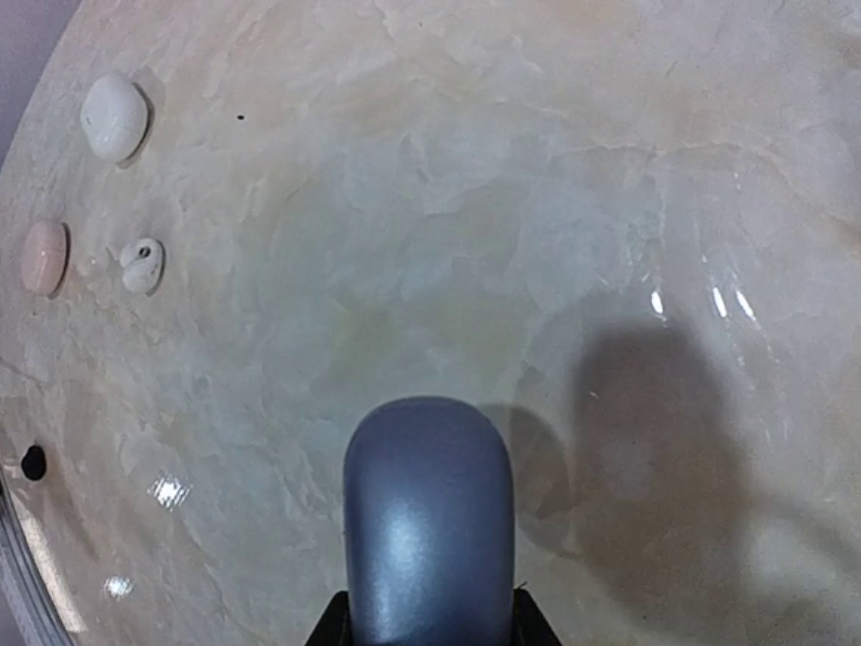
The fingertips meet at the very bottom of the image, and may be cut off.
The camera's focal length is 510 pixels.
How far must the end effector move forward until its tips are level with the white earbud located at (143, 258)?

around 13.9 centimetres

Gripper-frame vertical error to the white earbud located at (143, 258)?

up 4.2 centimetres

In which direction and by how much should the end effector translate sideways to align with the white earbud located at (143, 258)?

left 12.8 centimetres

